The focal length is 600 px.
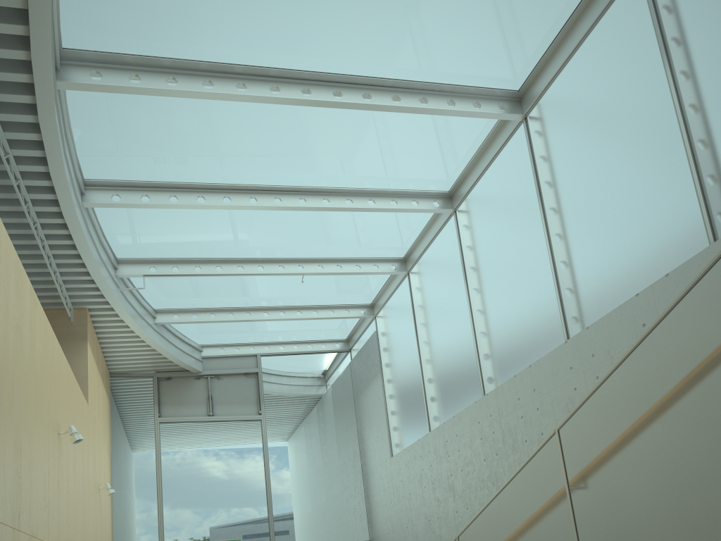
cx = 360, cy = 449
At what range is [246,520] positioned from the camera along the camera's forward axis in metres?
11.2

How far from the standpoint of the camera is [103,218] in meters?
7.19

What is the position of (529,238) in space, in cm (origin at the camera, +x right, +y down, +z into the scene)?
(178, -222, 630)

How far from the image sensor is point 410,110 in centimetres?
589

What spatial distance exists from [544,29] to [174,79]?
3374 millimetres

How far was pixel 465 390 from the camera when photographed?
25.7ft

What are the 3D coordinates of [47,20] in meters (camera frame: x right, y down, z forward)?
(-2.11, -2.89, 4.03)

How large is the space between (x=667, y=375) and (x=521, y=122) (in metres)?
4.86

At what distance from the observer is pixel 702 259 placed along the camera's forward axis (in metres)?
4.25

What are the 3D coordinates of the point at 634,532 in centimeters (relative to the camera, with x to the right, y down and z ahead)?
(132, 40, 287)

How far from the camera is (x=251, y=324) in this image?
36.4 feet

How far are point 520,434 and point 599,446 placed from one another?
3.51m

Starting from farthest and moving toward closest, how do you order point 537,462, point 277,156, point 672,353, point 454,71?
1. point 277,156
2. point 454,71
3. point 537,462
4. point 672,353

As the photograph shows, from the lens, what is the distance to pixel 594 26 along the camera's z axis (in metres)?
5.24

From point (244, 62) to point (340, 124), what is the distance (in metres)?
1.27

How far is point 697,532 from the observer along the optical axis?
2.53 meters

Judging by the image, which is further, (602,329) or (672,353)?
(602,329)

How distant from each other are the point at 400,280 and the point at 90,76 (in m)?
5.56

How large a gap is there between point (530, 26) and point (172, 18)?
10.3 feet

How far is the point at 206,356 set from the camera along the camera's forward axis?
11725 millimetres

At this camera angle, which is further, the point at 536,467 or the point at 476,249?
the point at 476,249

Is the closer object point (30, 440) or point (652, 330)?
point (652, 330)

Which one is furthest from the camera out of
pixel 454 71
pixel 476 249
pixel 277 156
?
pixel 476 249
